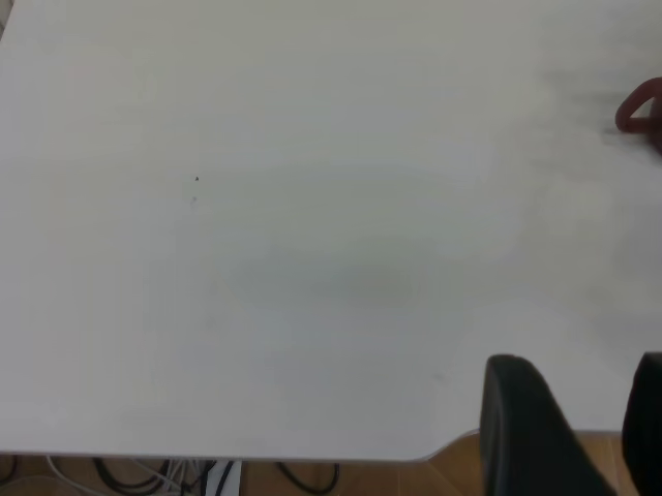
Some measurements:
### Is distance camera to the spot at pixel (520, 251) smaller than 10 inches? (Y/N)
N

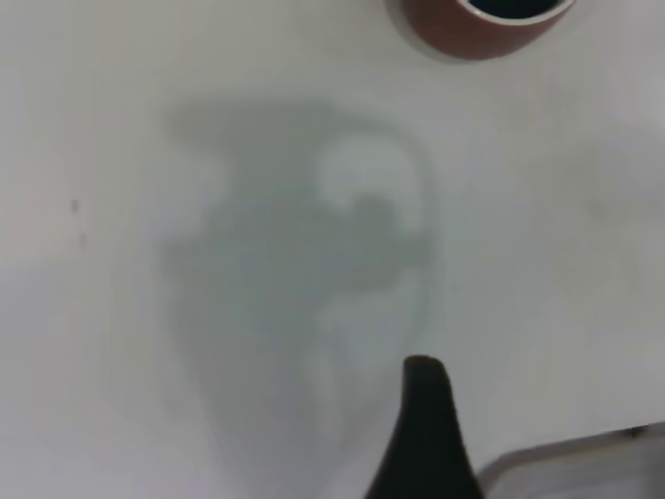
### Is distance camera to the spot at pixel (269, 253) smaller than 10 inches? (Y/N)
N

